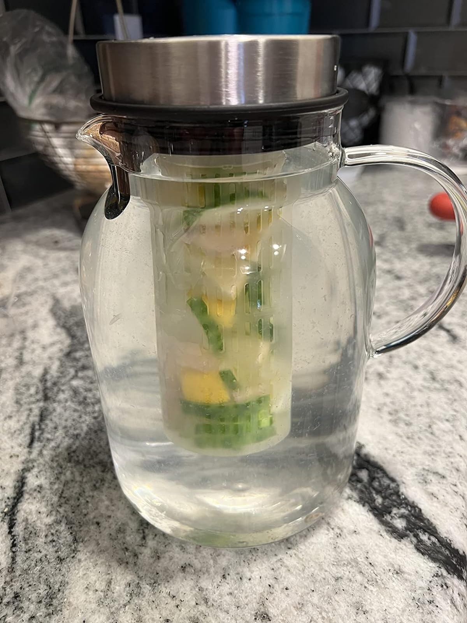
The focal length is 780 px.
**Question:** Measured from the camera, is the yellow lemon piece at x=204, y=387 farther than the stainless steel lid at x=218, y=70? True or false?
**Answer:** True

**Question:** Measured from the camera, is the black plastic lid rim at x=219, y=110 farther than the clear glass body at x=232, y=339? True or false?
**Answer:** False

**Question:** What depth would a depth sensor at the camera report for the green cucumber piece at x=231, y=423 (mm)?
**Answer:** 391

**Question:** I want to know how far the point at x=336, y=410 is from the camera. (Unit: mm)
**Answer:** 429

